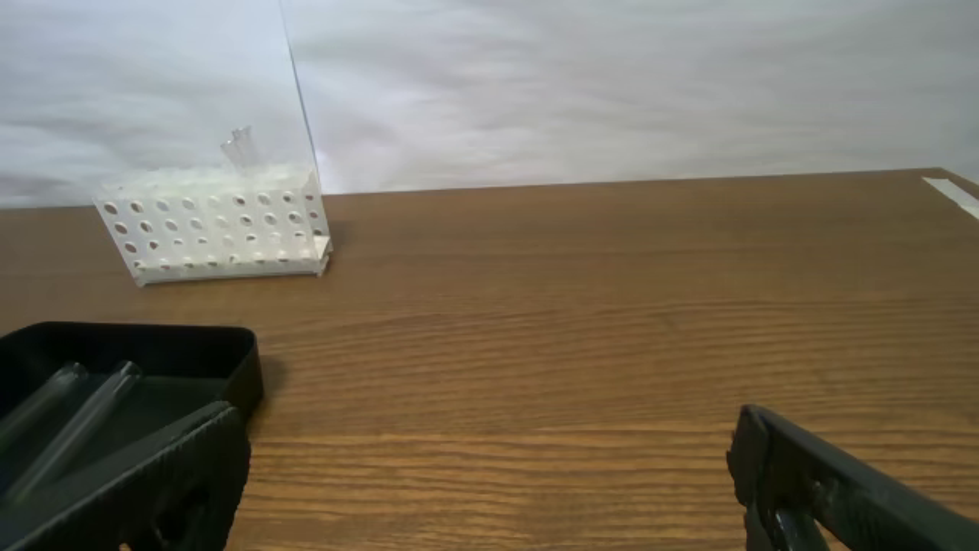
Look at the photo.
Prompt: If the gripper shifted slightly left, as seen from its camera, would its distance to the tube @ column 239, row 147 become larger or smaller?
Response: smaller

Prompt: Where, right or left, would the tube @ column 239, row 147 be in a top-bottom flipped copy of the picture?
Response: left

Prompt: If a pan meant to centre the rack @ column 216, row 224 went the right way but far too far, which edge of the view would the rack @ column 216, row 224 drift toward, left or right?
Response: right

